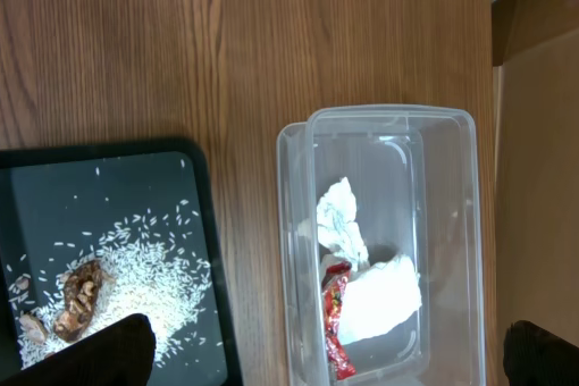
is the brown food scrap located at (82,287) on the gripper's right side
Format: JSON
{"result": false}
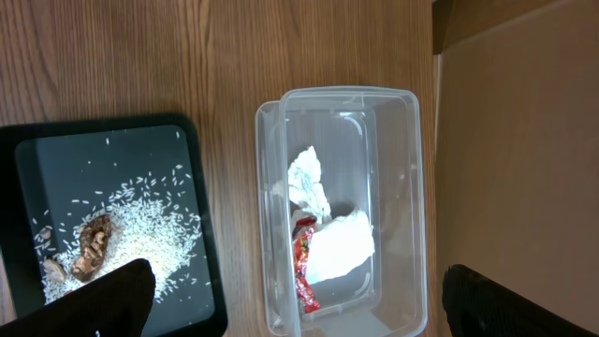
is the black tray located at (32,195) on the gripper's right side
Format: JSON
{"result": false}
